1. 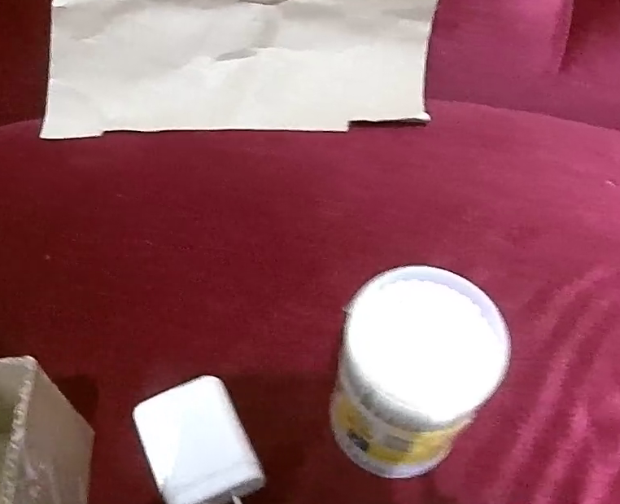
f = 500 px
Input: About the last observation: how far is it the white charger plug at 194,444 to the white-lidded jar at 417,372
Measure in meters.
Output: They're about 0.096 m apart.
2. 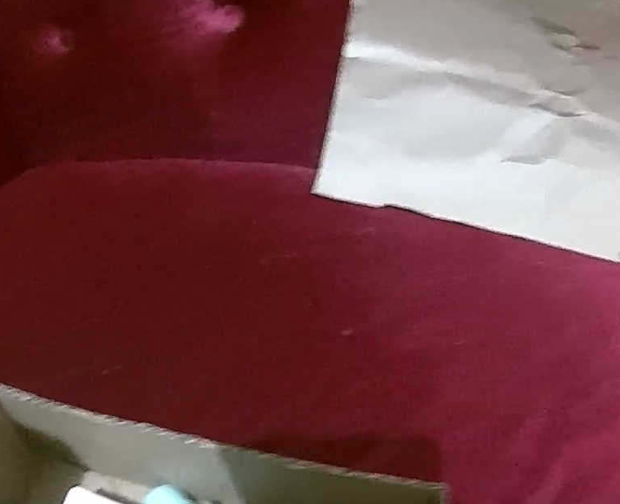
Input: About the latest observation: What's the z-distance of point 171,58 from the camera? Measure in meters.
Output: About 0.427 m from the camera.
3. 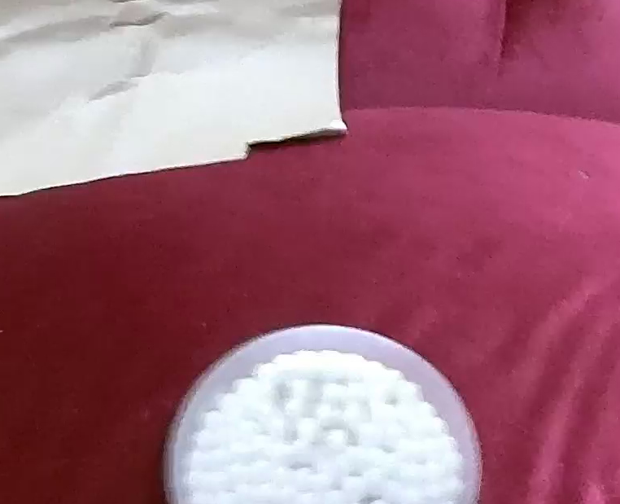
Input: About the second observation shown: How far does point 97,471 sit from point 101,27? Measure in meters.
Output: 0.403 m
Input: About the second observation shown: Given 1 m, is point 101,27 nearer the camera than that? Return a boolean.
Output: true
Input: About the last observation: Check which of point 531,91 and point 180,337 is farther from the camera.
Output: Point 531,91 is further.
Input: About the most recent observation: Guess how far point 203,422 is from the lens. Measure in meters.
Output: Looks like 0.088 m.
